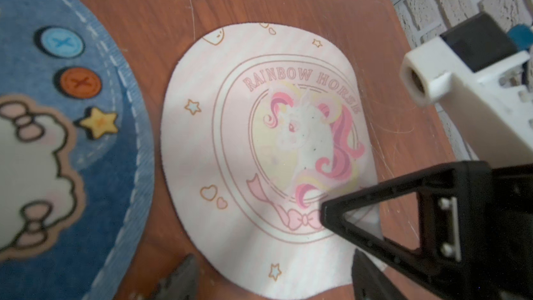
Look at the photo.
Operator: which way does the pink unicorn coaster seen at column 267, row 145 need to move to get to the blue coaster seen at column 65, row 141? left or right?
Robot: left
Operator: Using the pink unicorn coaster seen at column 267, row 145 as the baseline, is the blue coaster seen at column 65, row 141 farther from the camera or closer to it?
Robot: closer
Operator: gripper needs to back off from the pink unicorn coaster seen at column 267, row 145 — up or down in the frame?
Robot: down
